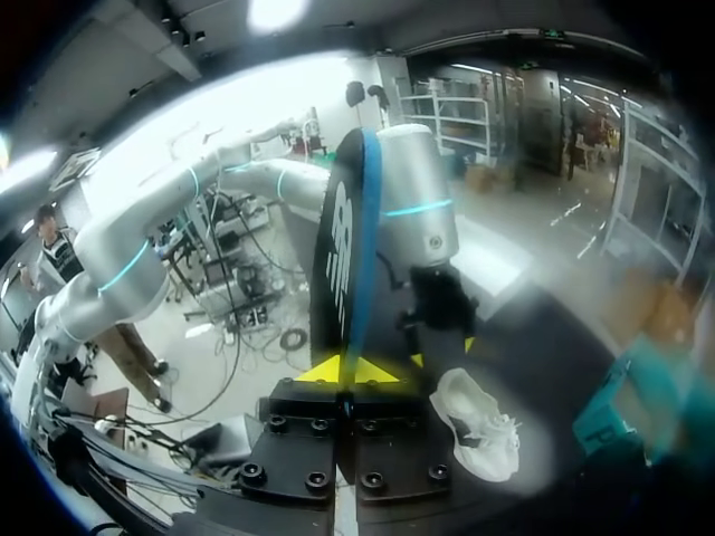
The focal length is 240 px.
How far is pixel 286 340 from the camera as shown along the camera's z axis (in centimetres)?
162.0

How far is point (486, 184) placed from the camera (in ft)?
9.450

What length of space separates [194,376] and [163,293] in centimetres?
169.1

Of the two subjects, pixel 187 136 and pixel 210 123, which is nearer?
pixel 187 136

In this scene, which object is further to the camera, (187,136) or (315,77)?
(315,77)

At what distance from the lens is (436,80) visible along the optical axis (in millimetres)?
2844

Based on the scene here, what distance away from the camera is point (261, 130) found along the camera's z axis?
1.210 m

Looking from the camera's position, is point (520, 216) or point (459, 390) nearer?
point (459, 390)

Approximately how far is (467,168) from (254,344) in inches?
136.42

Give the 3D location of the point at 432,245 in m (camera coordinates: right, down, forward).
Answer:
(0.107, -0.031, 0.292)

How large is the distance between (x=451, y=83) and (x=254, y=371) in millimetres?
4944

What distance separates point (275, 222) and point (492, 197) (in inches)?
125.59

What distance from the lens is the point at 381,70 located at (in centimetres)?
355.6

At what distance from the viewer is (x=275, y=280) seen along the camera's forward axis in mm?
2046

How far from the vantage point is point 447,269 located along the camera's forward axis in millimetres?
317

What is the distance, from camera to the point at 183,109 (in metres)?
2.551

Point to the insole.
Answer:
[348, 247]

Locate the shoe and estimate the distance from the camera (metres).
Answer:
(480, 424), 0.314 metres

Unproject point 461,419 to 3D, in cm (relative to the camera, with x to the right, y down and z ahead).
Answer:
(21.5, 28.8, 34.8)
